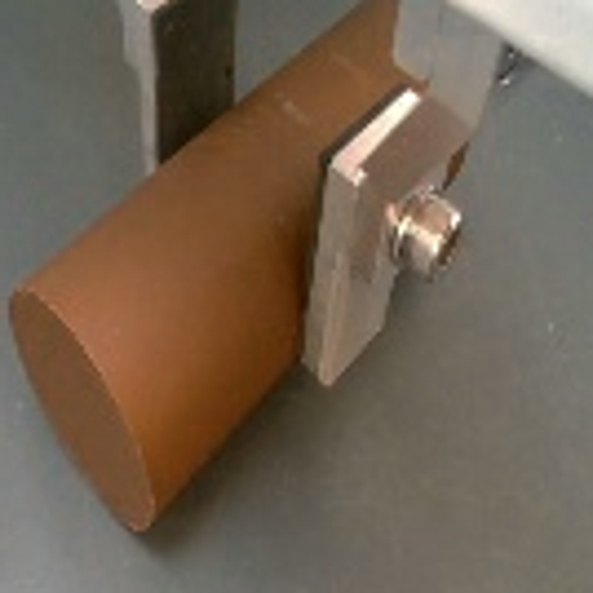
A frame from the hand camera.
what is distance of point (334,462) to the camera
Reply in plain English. Measured from the camera, point (334,462) is 15 centimeters away.
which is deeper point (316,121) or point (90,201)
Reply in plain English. Of the two, point (316,121) and point (90,201), the farther is point (90,201).
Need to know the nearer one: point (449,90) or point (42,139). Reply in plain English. Looking at point (449,90) and point (42,139), what sits nearer the lens is point (449,90).
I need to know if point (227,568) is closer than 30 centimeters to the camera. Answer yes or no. Yes.
